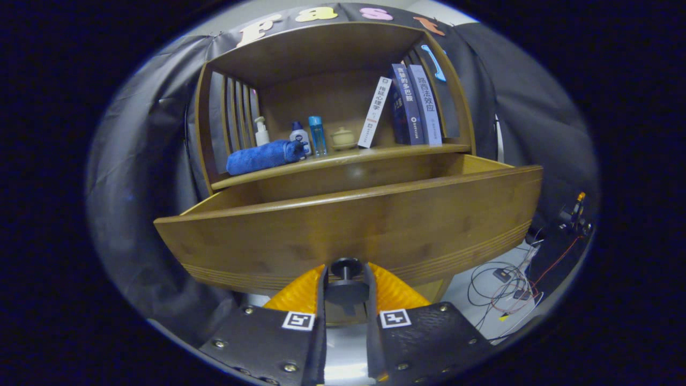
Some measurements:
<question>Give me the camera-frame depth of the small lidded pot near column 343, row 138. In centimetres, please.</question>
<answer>~48.4 cm</answer>
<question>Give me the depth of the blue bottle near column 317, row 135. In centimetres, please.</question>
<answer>~50.1 cm</answer>
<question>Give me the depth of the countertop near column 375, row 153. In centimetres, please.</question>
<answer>~28.6 cm</answer>
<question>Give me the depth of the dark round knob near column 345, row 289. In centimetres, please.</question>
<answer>~11.3 cm</answer>
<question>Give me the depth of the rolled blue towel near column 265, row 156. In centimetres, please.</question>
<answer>~32.1 cm</answer>
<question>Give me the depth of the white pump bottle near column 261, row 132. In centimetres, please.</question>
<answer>~47.0 cm</answer>
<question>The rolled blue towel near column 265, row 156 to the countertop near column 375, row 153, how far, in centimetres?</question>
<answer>~21.7 cm</answer>
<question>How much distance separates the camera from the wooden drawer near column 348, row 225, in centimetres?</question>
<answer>~13.0 cm</answer>
